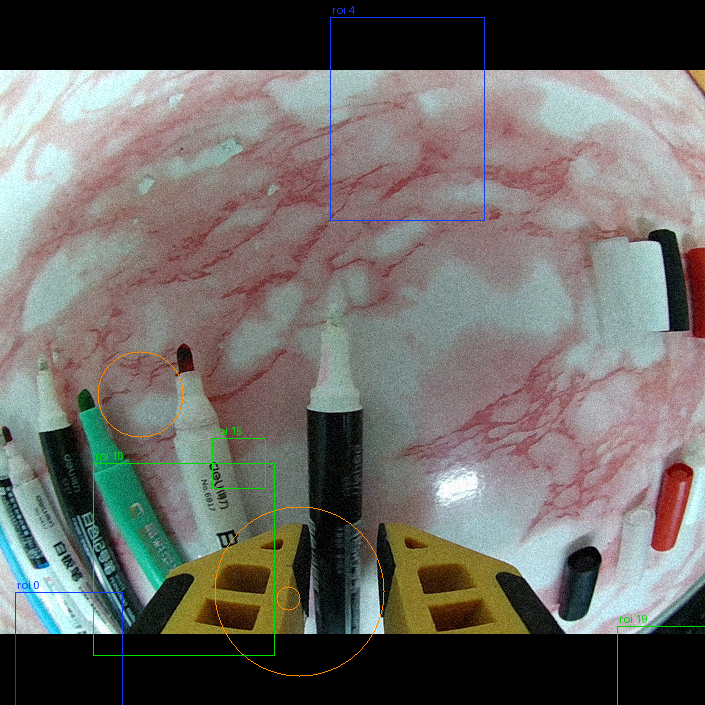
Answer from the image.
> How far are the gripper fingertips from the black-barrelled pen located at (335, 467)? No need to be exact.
~2 cm.
